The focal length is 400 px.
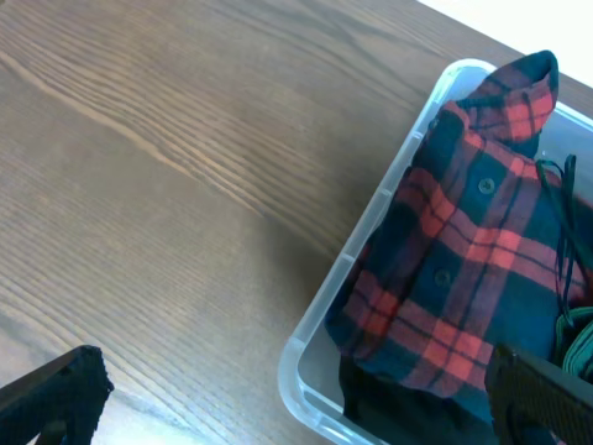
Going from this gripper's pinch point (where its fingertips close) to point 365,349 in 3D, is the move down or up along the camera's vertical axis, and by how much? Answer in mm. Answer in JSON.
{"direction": "down", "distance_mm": 42}

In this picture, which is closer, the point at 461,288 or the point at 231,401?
the point at 461,288

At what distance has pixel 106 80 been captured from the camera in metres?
0.411

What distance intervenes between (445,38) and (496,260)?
337 mm

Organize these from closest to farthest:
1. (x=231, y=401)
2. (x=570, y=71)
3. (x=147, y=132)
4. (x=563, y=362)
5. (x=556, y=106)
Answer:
(x=563, y=362) < (x=556, y=106) < (x=231, y=401) < (x=147, y=132) < (x=570, y=71)

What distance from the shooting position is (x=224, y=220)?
374 millimetres

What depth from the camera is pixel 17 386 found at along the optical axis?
0.241 ft

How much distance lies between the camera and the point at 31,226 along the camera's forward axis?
349 millimetres

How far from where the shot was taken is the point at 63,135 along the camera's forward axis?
0.384m

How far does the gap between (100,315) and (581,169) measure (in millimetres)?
403

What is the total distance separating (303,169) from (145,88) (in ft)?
0.613

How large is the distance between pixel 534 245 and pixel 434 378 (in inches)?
4.32

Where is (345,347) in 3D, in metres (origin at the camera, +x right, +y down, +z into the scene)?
(0.029, 0.075, 0.240)

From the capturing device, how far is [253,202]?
15.11 inches

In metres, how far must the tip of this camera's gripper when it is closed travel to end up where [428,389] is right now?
0.180

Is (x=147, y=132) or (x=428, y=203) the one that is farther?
(x=147, y=132)

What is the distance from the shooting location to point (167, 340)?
1.089ft

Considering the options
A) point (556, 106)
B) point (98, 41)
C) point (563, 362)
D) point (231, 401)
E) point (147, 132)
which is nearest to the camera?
point (563, 362)

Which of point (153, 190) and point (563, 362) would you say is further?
point (153, 190)

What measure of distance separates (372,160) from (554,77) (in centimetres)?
17.9

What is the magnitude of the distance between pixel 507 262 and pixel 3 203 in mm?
414

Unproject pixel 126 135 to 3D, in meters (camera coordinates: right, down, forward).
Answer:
(-0.168, -0.086, 0.392)

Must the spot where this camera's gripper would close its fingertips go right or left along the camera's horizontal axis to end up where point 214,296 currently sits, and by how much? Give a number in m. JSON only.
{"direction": "left", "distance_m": 0.069}

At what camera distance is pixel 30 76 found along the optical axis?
1.320 feet

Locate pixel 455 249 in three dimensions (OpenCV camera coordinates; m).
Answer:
(0.101, 0.017, 0.258)

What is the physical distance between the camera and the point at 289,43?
45.7 centimetres

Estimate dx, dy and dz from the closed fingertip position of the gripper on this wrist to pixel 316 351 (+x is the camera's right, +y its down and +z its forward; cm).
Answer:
(1.6, 5.0, 16.7)
